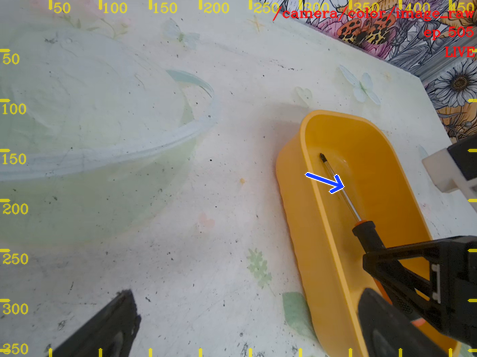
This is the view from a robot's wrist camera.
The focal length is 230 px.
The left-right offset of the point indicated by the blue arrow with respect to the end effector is twelve centimetres to the right.
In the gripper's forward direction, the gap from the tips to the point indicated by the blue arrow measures twenty centimetres.
